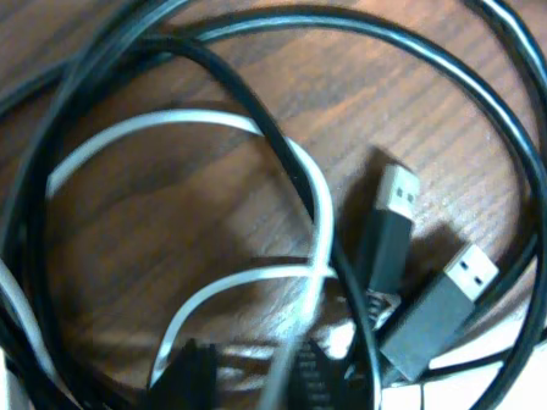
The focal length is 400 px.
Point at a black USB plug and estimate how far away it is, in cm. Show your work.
Position in the image: (415, 336)
Opposite edges: (389, 363), (488, 259)
Size in pixels = √((488 − 389)² + (363 − 259)²) = 144 px
Actual size ≈ 4.1 cm
Distance from the camera = focal length × actual size / size in pixels = 400 × 4.1 / 144 = 11.4 cm
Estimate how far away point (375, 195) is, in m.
0.11
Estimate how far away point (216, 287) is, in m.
0.11
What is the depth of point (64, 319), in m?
0.11
